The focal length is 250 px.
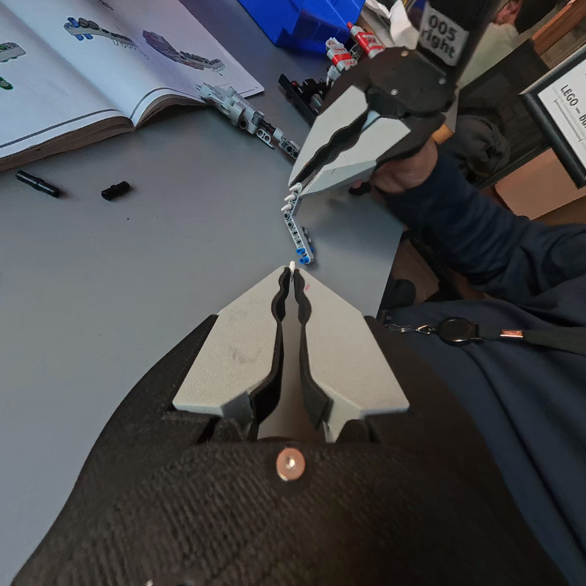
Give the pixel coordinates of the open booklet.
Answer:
[95, 104]

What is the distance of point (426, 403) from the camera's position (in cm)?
6.5

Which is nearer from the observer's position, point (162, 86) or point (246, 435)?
point (246, 435)

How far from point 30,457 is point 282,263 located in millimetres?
164

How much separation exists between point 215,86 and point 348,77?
12.6 cm

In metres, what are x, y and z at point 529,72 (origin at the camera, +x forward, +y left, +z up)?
(1.048, -1.007, 0.942)

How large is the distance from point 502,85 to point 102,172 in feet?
5.427

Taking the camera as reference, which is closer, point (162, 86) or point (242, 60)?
point (162, 86)

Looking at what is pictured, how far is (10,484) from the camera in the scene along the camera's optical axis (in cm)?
8.7

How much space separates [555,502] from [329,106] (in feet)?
1.028

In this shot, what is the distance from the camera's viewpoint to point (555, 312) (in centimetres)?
23.5

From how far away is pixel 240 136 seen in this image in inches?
9.20

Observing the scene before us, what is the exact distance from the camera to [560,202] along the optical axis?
3.815 metres

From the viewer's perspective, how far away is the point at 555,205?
387.0 cm

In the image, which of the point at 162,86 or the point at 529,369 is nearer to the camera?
the point at 162,86

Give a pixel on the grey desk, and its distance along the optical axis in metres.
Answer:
(133, 285), 0.133 metres

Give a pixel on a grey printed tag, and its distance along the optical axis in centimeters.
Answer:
[442,34], 18.3 centimeters

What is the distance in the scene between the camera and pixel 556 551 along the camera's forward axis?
14.1 cm

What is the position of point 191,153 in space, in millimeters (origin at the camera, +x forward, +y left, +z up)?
(192, 80, 109)

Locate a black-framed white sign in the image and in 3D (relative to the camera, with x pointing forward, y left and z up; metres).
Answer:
(564, 107), at (0.511, -0.564, 0.385)

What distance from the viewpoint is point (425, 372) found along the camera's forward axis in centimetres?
7.4
